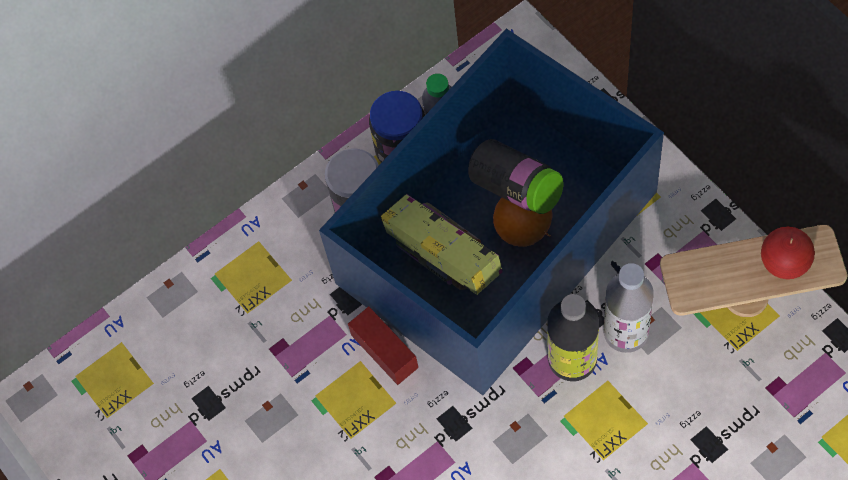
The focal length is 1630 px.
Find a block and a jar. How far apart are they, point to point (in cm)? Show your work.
Block: at (383, 345), depth ≈ 213.0 cm
Jar: at (515, 176), depth ≈ 210.6 cm
Difference across the image ≈ 27.9 cm
Depth difference = 213.0 − 210.6 = 2.4 cm
Distance = √(difference across the image² + depth difference²) = √(27.9² + 2.4²) = 28.0 cm
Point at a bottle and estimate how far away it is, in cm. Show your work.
Position in the image: (572, 338)
Opposite edges: (548, 337), (597, 337)
Apparent span = 597 − 548 = 49 px
Actual span ≈ 6.1 cm
Distance = focal length × actual span ÷ apparent span = 1630 × 6.1 ÷ 49 = 202.9 cm
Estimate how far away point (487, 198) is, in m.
2.255
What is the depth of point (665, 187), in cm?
224.5
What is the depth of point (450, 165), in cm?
228.1
